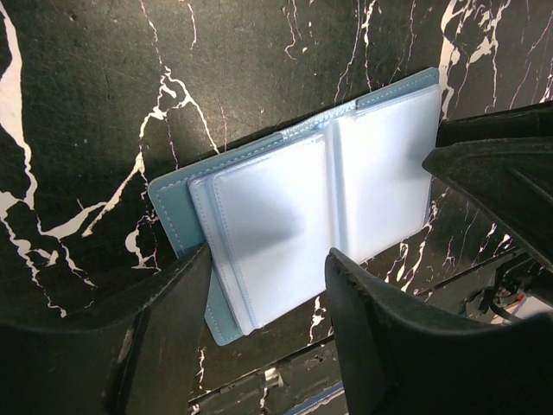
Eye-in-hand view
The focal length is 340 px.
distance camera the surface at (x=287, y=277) The camera is 0.179 metres from the surface at (x=287, y=277).
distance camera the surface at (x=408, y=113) The camera is 0.173 metres from the surface at (x=408, y=113).
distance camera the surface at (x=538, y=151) The camera is 0.149 metres from the surface at (x=538, y=151).
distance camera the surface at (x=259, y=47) The camera is 0.125 metres from the surface at (x=259, y=47).
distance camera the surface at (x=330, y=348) The camera is 0.257 metres from the surface at (x=330, y=348).
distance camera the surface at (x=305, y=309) The camera is 0.213 metres from the surface at (x=305, y=309).
